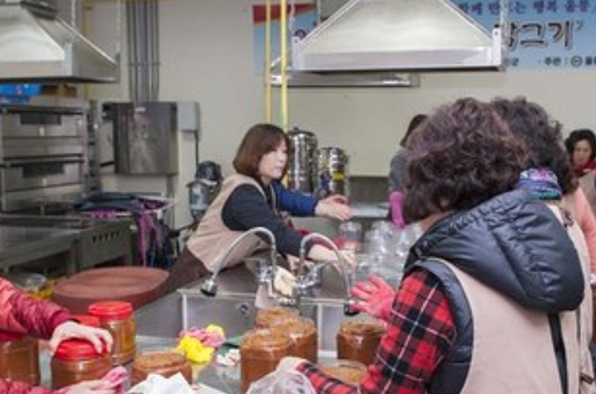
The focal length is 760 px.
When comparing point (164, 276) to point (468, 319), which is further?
point (164, 276)

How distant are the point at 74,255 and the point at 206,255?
7.44ft

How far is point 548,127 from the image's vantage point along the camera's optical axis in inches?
94.0

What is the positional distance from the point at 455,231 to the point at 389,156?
6.37m

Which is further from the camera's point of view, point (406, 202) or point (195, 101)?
point (195, 101)

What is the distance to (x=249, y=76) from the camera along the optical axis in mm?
8112

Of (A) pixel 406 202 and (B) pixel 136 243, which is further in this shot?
(B) pixel 136 243

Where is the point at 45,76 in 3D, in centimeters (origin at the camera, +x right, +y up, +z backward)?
(-144, 68, -440)

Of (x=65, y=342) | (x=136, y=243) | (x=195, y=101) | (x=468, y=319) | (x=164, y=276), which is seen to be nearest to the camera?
(x=468, y=319)

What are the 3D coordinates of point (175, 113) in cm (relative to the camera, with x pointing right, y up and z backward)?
(-128, 87, -804)

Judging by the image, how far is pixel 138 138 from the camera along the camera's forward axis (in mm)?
8020

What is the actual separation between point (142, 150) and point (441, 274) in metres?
6.94

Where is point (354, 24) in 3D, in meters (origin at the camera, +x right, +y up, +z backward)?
(0.29, 0.88, -3.89)

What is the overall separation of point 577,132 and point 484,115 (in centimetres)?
497

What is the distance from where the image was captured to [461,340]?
137 cm

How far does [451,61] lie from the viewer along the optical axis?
11.8 ft

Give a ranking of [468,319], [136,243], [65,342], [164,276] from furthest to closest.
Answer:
[136,243] > [164,276] > [65,342] > [468,319]

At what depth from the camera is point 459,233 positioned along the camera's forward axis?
4.52ft

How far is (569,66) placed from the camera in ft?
23.8

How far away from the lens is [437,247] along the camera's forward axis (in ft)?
4.59

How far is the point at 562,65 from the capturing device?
7265 millimetres

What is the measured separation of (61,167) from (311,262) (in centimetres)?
421

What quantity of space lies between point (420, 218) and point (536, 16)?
20.8ft
